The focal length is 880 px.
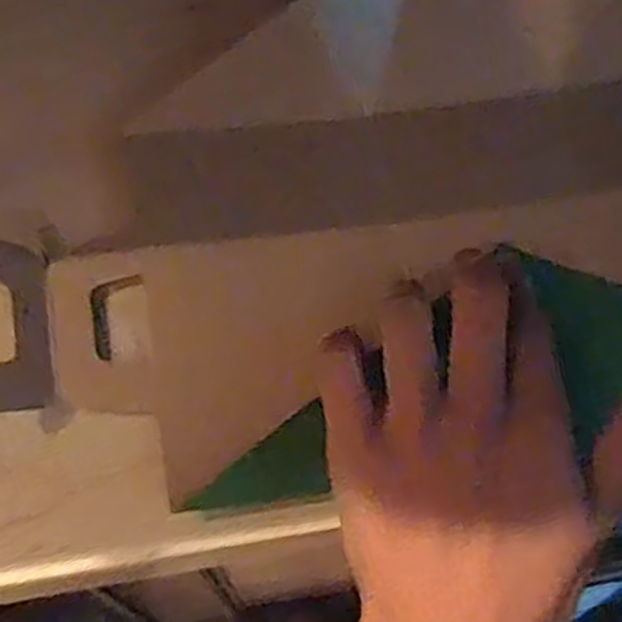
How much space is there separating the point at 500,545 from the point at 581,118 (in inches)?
7.79

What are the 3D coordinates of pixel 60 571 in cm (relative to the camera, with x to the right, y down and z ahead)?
(-8.9, 9.3, 30.8)

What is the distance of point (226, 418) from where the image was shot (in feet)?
1.077

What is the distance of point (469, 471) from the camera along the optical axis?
0.946 ft

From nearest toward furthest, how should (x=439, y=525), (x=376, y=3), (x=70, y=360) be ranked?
1. (x=439, y=525)
2. (x=70, y=360)
3. (x=376, y=3)

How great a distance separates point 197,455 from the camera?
0.321 meters

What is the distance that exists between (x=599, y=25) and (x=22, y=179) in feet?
0.828

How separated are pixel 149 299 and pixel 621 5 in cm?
23.5

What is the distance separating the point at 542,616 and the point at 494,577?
0.021m

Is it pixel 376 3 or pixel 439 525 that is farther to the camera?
pixel 376 3

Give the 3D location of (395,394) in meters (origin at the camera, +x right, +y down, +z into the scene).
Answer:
(0.029, 0.029, 0.300)

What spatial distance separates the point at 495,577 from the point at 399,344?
86 millimetres

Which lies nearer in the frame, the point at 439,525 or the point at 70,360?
the point at 439,525

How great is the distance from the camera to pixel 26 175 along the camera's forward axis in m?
0.383

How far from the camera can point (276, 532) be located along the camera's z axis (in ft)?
1.025

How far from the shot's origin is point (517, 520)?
0.285 meters

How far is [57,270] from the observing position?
356mm

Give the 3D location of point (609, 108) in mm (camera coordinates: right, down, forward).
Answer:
(128, -85, 387)

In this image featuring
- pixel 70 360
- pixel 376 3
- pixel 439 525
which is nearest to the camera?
pixel 439 525

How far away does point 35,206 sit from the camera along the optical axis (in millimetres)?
375

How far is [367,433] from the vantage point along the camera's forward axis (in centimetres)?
29.5

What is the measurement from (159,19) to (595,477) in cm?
28.5
